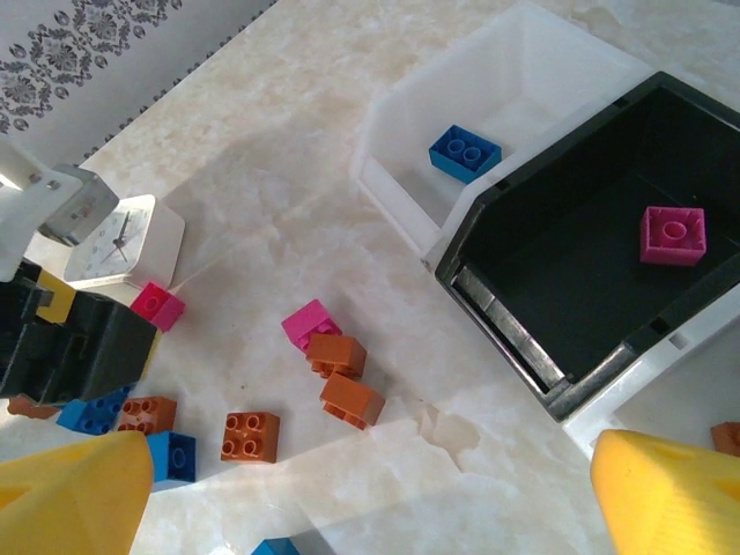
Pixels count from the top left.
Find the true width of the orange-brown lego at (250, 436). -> Measured across, the orange-brown lego at (250, 436) comes to 36 millimetres.
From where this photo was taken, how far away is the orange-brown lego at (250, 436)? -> In this image, the depth of the orange-brown lego at (250, 436) is roughly 304 millimetres.
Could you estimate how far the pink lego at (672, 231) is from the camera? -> The range from the camera to the pink lego at (672, 231) is 288 millimetres.
